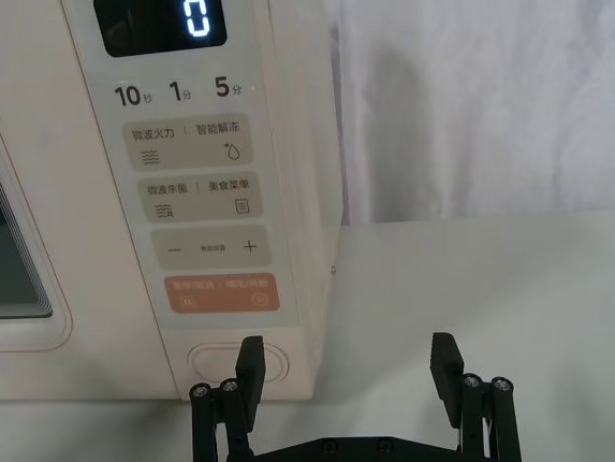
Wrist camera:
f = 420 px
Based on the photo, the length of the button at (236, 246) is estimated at six centimetres.
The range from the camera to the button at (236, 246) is twenty-one centimetres.
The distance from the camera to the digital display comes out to seventeen centimetres.
